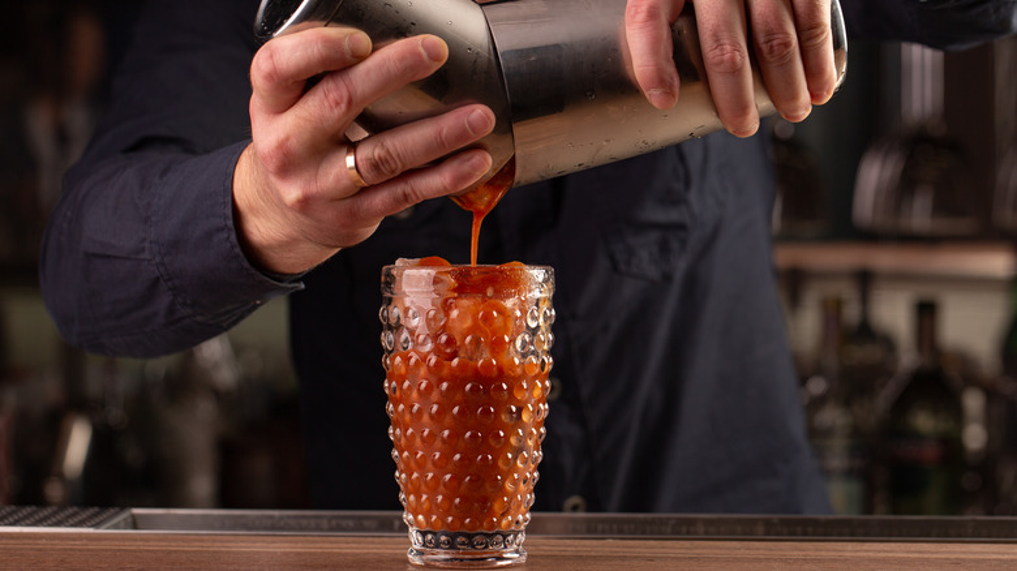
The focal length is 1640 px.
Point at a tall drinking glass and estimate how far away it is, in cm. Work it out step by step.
Position in the image: (466, 404)
Endpoints: (466, 266), (466, 566)
Size in the image = 566 − 266 = 300 px
Physical size ≈ 15.3 cm
Depth = focal length × physical size ÷ size in the image = 1640 × 15.3 ÷ 300 = 83.6 cm
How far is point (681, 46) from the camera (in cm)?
80.3
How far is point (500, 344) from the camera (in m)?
0.833
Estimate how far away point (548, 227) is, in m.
1.168
